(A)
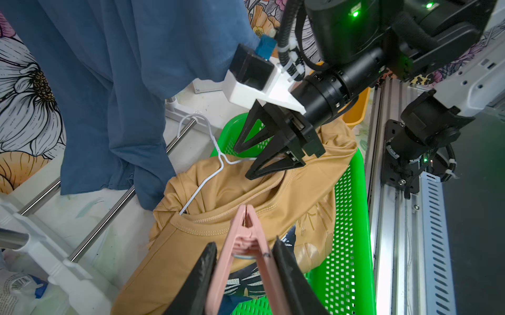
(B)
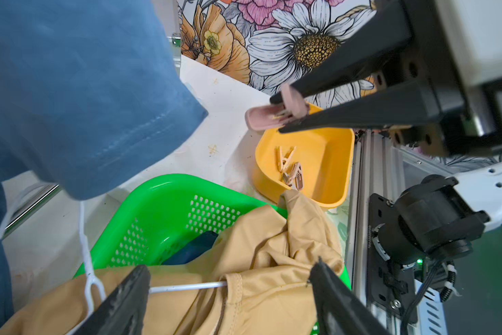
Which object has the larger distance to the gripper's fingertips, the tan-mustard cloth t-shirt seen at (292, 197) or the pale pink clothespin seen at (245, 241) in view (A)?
tan-mustard cloth t-shirt
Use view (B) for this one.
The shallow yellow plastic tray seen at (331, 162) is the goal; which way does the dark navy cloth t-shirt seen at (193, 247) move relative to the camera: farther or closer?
farther
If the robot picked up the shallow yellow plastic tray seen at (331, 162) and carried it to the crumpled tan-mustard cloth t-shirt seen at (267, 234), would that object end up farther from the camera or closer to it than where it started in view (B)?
closer
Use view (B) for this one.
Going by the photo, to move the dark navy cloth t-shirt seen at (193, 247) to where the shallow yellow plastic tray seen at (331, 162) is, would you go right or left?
right
